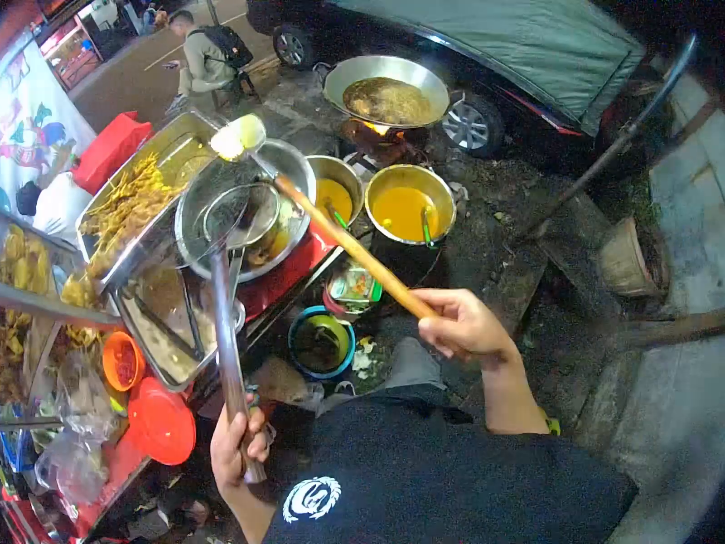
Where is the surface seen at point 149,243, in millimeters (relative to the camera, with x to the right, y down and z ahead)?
(-576, -85, 592)

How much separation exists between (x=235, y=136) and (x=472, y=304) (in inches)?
20.87

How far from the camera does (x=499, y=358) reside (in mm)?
316

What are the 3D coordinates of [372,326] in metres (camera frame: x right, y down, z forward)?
(0.058, 0.297, 1.506)

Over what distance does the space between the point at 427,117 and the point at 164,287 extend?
47.00 inches

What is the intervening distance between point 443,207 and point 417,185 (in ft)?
0.454

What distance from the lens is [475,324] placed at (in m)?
0.307

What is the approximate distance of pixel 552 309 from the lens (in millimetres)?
1446

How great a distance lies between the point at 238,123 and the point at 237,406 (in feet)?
1.765

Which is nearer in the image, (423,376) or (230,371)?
(230,371)

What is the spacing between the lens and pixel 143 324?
1.667ft

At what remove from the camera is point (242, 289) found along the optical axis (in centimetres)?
59.1

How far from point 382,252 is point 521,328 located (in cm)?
95.9

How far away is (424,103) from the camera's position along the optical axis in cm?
107.9

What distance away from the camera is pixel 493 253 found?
170.1 centimetres

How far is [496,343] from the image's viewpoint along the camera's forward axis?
1.012ft

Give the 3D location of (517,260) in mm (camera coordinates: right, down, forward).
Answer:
(1017, -79, 1623)

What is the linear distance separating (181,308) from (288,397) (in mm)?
554

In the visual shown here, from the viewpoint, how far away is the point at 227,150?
1.550ft
